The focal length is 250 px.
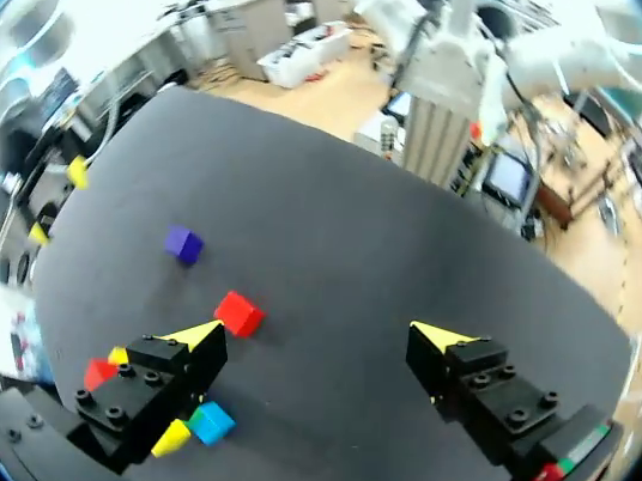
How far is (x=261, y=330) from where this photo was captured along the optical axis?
0.232m

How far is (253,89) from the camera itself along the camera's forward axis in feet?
5.662

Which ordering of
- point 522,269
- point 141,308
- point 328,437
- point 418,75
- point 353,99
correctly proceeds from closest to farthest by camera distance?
point 328,437
point 522,269
point 141,308
point 418,75
point 353,99

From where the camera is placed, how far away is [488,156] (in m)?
0.762

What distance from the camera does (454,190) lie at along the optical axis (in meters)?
0.882

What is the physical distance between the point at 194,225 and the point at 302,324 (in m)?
0.187

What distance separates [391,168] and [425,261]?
119mm

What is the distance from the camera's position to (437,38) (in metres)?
0.306

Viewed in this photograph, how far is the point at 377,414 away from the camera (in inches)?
7.26

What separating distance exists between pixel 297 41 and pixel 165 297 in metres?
2.130

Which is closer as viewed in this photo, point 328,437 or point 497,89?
point 328,437

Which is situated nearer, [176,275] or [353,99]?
[176,275]

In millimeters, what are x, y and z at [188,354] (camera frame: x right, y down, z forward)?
(-43, 38, 69)

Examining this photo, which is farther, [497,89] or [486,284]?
[497,89]

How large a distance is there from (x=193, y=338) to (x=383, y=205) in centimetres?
23.1

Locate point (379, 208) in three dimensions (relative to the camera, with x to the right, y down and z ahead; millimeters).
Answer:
(62, -34, 264)

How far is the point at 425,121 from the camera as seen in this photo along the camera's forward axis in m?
0.496

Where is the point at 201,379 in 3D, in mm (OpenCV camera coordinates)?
(-43, 51, 74)

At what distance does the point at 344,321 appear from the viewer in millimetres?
225

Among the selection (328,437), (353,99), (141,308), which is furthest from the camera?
(353,99)

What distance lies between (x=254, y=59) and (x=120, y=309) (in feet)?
6.451

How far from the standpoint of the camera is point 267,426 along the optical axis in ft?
0.628

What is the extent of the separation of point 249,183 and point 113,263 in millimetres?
261
